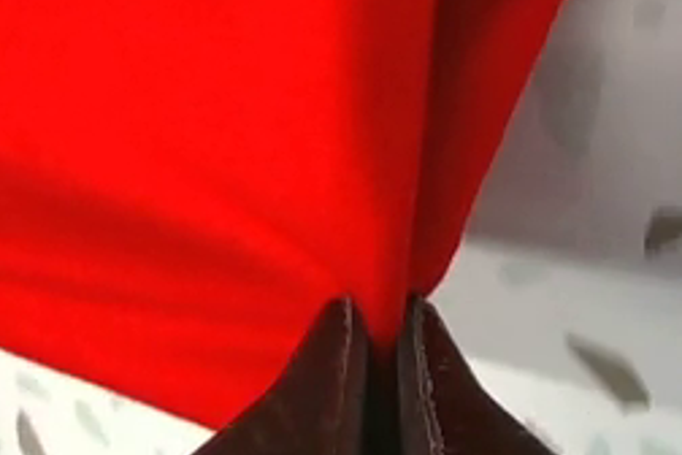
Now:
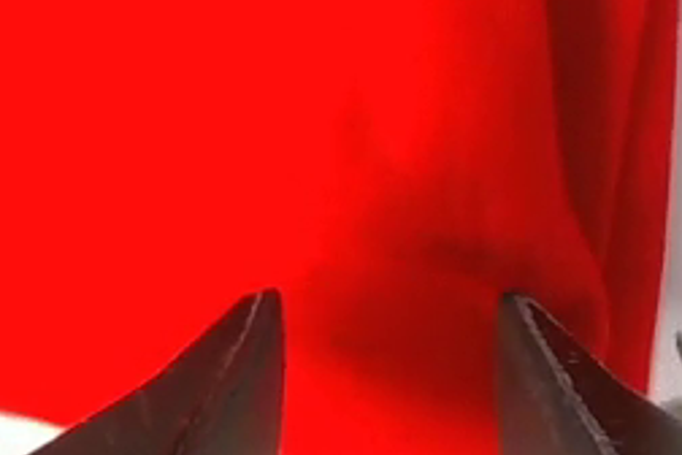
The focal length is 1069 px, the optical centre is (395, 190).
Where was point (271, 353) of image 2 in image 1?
on the gripper
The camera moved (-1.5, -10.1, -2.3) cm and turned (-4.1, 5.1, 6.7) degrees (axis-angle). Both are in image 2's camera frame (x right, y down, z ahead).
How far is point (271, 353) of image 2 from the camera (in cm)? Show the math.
In image 1: it moves with the camera, so can't triangulate
Depth by eye ≈ 13.3 cm
